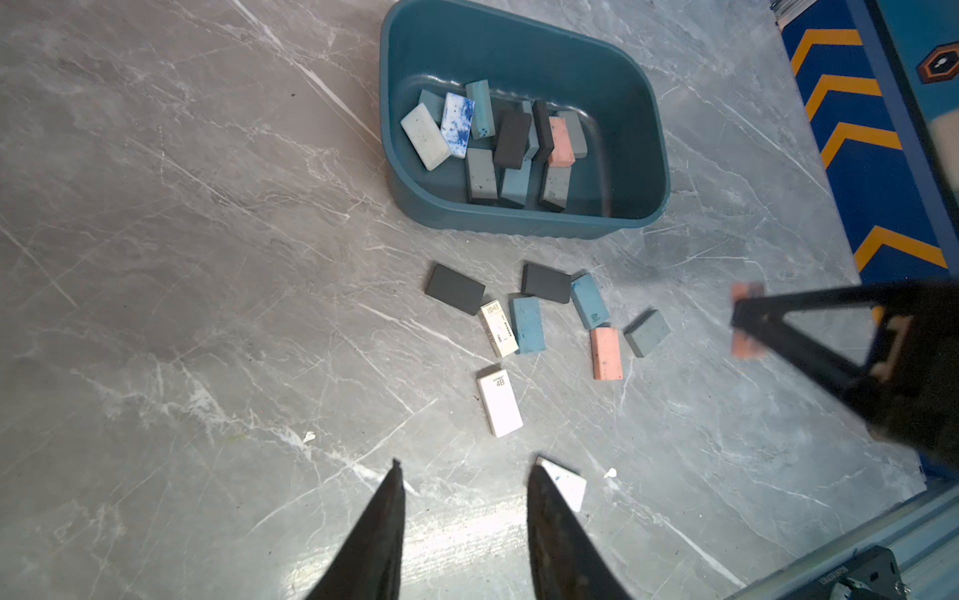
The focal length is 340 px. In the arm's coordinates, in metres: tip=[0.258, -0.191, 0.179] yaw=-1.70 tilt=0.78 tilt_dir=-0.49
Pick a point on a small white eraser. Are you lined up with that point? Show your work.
Small white eraser: at (501, 407)
Going straight down, the gripper lands at: (394, 423)
Gap right in the picture ≈ 0.080 m
Gap up in the picture ≈ 0.009 m
Picture right, in the arm's axes = (cos(yaw), sin(yaw)) = (cos(-1.70), sin(-1.70)) = (-0.129, -0.992)
Picture up, in the arm's axes = (-sin(yaw), cos(yaw)) = (0.992, -0.129)
Move = gap right * picture right + gap up * picture up = 0.080 * (-0.129, -0.992) + 0.009 * (0.992, -0.129) = (-0.001, -0.081) m
Target = tip + move = (0.258, -0.191) + (-0.001, -0.081) = (0.257, -0.272) m
Distance to move = sqrt((-0.001)^2 + (-0.081)^2) = 0.081 m
Lined up (within 0.02 m)? 0.081 >= 0.02, so no
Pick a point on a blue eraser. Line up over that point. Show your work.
Blue eraser: at (591, 307)
Going straight down, the gripper lands at: (394, 423)
Gap right in the picture ≈ 0.171 m
Gap up in the picture ≈ 0.090 m
Picture right, in the arm's axes = (cos(yaw), sin(yaw)) = (cos(-1.70), sin(-1.70)) = (-0.129, -0.992)
Picture up, in the arm's axes = (-sin(yaw), cos(yaw)) = (0.992, -0.129)
Move = gap right * picture right + gap up * picture up = 0.171 * (-0.129, -0.992) + 0.090 * (0.992, -0.129) = (0.067, -0.181) m
Target = tip + move = (0.258, -0.191) + (0.067, -0.181) = (0.325, -0.372) m
Distance to move = sqrt(0.067^2 + (-0.181)^2) = 0.193 m
Lined up to begin with (within 0.02 m)? 0.193 >= 0.02, so no
